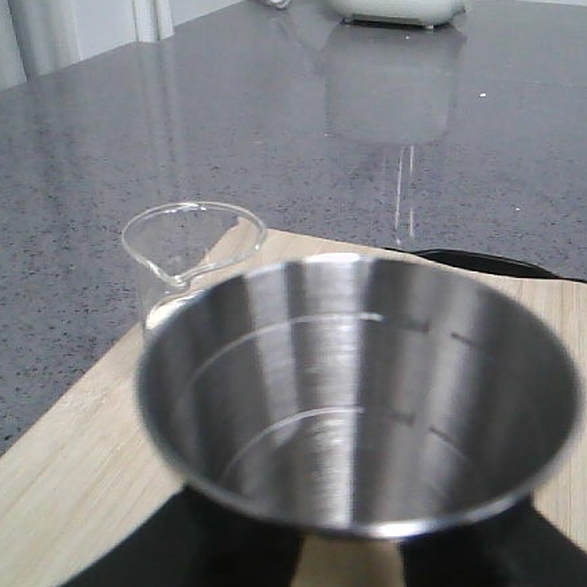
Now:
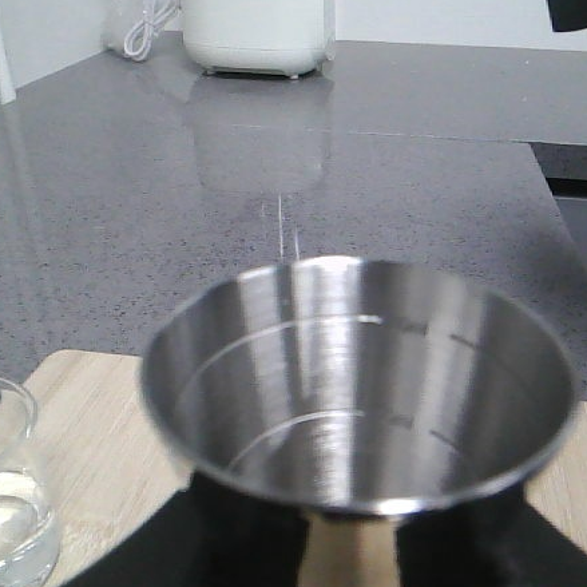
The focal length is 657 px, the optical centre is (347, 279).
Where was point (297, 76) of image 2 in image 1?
[432, 27]
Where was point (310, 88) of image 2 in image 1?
[444, 40]
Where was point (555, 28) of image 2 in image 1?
out of view
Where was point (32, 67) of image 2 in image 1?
[187, 9]
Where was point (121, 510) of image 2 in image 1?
hidden
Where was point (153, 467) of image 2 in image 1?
hidden
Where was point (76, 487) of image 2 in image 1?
hidden
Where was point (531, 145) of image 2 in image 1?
out of view
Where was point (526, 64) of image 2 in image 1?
out of view
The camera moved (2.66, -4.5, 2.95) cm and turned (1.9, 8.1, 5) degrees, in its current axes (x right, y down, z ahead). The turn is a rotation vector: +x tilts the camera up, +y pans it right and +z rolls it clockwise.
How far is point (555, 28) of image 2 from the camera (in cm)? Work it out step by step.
Match in image 1: out of view, so can't triangulate
Depth by eye ≈ 33.9 cm
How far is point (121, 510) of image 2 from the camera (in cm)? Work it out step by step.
Match in image 1: hidden, so can't triangulate
Depth by eye ≈ 24.3 cm
